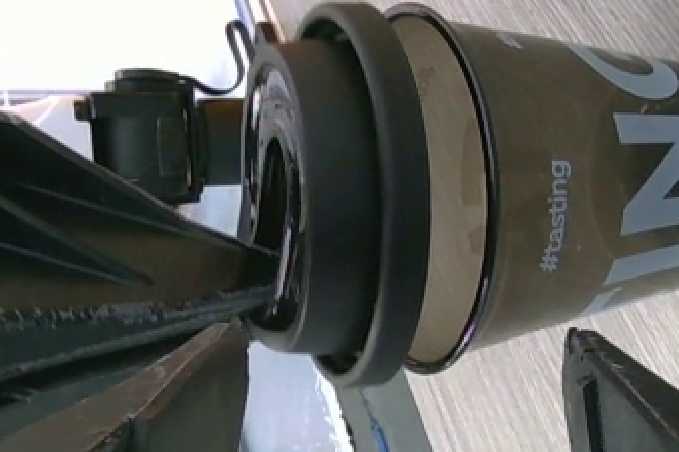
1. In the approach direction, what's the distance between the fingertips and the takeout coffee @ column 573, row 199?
35 mm.
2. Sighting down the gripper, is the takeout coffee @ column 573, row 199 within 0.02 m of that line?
Nope.
